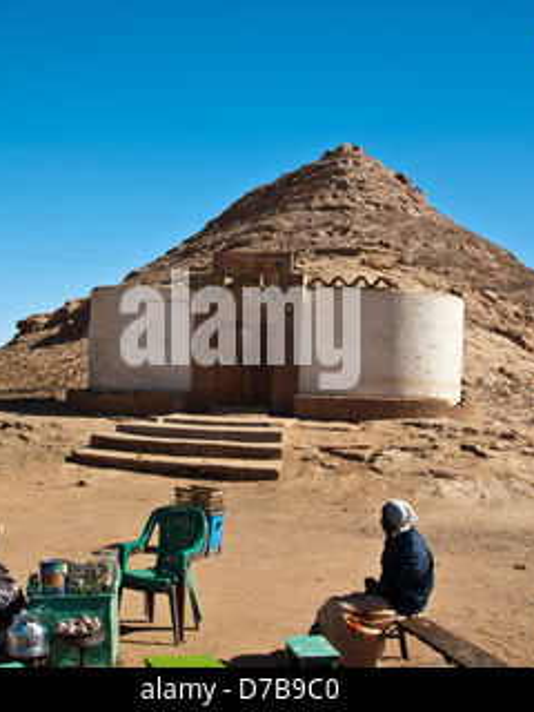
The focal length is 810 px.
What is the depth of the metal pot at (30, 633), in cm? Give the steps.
Opposite edges: (27, 611), (27, 659)
Real size ≈ 26.0 cm
Size in pixels = 659 - 611 = 48 px
Distance = focal length × real size / size in pixels = 810 × 26.0 / 48 = 438.8 cm
